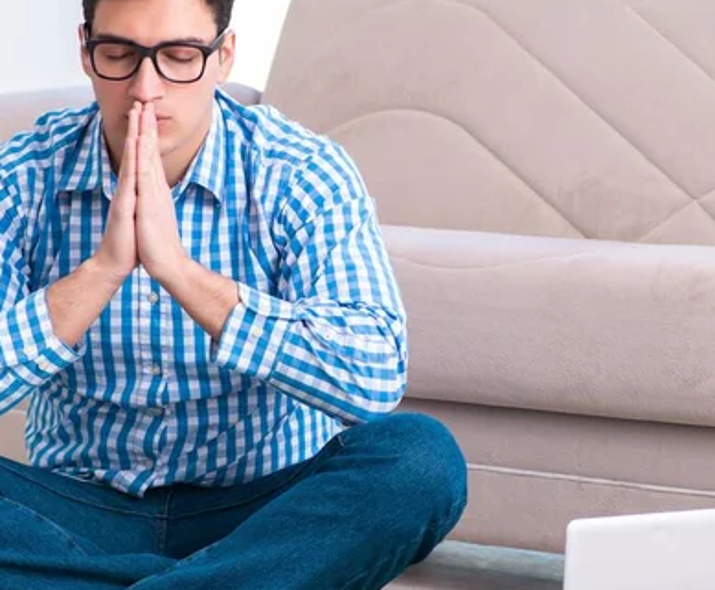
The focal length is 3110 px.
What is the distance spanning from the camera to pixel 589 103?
4886mm

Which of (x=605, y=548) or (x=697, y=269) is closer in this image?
(x=605, y=548)

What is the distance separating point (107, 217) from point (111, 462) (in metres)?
0.28

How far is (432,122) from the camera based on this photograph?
5047 millimetres

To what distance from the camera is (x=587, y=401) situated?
400cm

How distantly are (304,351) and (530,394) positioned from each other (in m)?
0.98

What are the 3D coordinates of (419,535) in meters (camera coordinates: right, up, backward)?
(0.06, -0.24, -3.16)

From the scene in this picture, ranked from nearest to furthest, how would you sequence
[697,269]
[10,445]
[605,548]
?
[605,548], [697,269], [10,445]

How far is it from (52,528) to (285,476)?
0.32m

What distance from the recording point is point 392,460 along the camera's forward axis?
123 inches

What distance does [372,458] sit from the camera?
3.14 meters

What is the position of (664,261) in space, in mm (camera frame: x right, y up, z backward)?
(396, 43, -4022)

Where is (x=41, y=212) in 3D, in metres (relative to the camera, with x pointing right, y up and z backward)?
(-0.34, 0.09, -3.39)

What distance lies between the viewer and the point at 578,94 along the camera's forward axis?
4.91m

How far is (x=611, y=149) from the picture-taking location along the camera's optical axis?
4.82 metres

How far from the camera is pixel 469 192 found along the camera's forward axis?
497 cm

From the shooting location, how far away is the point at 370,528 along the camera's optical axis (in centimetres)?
311

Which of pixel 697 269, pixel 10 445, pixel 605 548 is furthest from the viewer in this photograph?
pixel 10 445

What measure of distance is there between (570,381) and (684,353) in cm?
18

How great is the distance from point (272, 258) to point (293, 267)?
0.05m

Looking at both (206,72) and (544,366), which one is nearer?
(206,72)

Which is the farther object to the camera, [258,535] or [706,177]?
[706,177]

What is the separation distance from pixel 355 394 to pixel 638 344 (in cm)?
86
